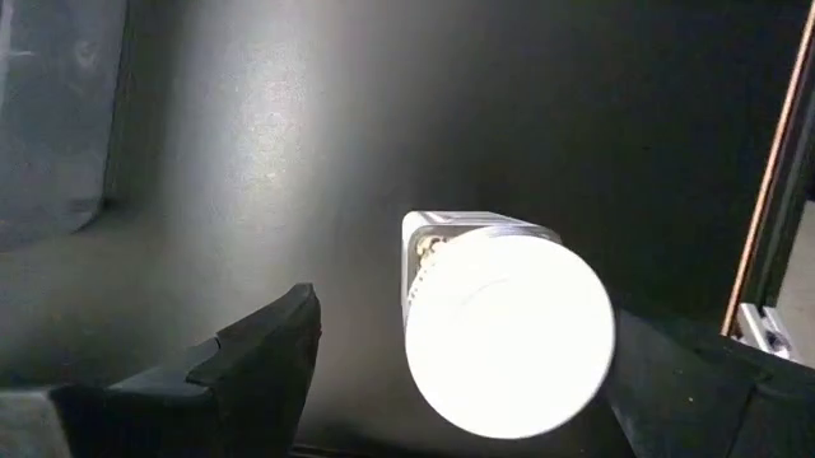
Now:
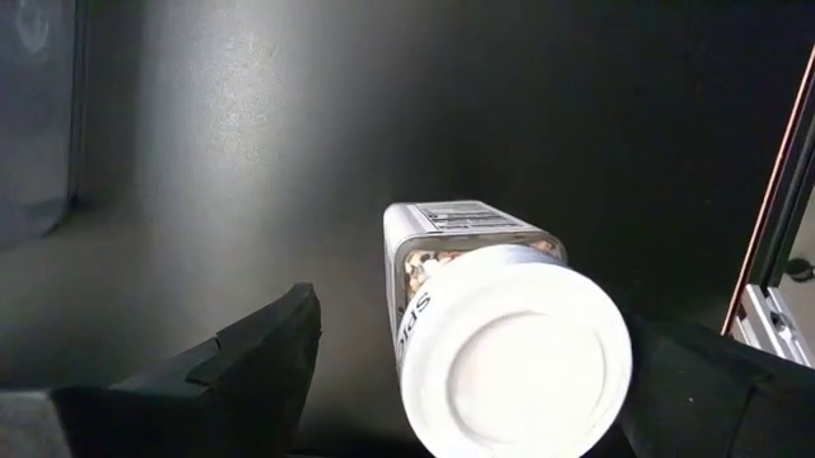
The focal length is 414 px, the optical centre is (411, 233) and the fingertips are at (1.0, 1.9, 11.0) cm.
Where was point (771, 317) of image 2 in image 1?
[767, 336]
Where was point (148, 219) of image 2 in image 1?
[171, 219]
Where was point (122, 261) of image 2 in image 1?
[144, 258]
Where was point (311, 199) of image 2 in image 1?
[332, 205]
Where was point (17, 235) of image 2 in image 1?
[54, 230]
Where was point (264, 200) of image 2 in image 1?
[286, 204]
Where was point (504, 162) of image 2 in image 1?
[516, 171]
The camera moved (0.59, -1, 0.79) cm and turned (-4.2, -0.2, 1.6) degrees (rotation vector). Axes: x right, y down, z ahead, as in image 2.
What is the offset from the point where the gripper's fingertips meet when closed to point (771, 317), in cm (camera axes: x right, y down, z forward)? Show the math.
Same point in image 1: (767, 336)
Lens distortion: small
Corrected for the turn = (767, 336) rotated by (4.2, 0.2, -1.6) degrees = (767, 295)
Disparity in y = 295 − 317 = -22 px
Pixels from centre = 295 − 233 = 62 px
Depth = (focal length × move down − pixels from centre × move ahead) ÷ disparity = (414 × (-1) − 62 × 0.79) ÷ (-22) = (-414 − 48.98) ÷ (-22) = -462.98 ÷ (-22) = 21.0 cm
Right of the camera ≈ 18.5 cm
Down from the camera ≈ 4.3 cm
Offset = (right, down, depth) − fingertips = (18.5, 4.3, 21.0) − (1.0, 1.9, 11.0) = (17.5, 2.4, 10.0) cm
Is that point where the fingertips would close? no
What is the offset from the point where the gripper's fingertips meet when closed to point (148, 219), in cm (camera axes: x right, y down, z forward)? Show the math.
Same point in image 1: (171, 219)
Lens distortion: small
Corrected for the turn = (171, 219) rotated by (4.2, 0.2, -1.6) degrees = (171, 195)
Disparity in y = 195 − 219 = -24 px
Pixels from centre = 195 − 233 = -38 px
Depth = (focal length × move down − pixels from centre × move ahead) ÷ disparity = (414 × (-1) − (-38) × 0.79) ÷ (-24) = (-414 − (-30.02)) ÷ (-24) = -383.98 ÷ (-24) = 16.0 cm
Right of the camera = (x − centre x) × depth ÷ focal length = (148 − 411) × 16.0 ÷ 414 = -10.2 cm
Down from the camera = (y − centre y) × depth ÷ focal length = (219 − 233) × 16.0 ÷ 414 = -0.5 cm
Offset = (right, down, depth) − fingertips = (-10.2, -0.5, 16.0) − (1.0, 1.9, 11.0) = (-11.2, -2.4, 5.0) cm
Is that point where the fingertips would close? no
